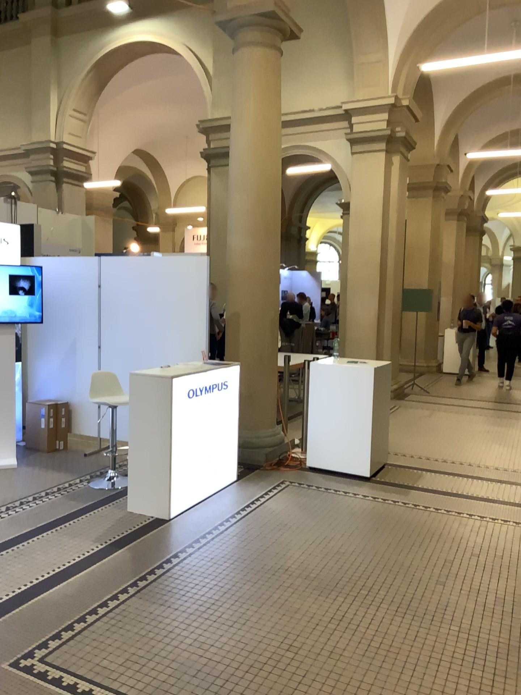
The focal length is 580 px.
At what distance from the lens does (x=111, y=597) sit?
2963mm

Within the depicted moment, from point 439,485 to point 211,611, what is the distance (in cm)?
252

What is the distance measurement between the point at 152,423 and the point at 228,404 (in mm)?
854

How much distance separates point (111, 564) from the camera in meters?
3.33

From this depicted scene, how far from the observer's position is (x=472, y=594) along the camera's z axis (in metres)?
3.08

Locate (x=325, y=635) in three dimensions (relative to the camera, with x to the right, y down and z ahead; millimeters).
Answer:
(298, 1351, 2695)

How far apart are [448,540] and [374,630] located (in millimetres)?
1242

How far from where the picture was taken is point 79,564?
3.33 metres

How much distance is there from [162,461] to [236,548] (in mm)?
854

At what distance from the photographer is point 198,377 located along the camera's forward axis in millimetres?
4355

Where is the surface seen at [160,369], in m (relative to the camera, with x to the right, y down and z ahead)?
(-0.74, 0.17, 4.22)

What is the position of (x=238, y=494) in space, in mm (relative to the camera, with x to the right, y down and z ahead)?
(-180, 1171, 4555)

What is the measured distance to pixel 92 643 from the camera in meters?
2.57

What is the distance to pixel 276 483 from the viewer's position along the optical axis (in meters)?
4.82

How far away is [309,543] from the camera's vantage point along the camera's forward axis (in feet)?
12.1

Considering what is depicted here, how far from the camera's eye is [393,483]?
4828mm
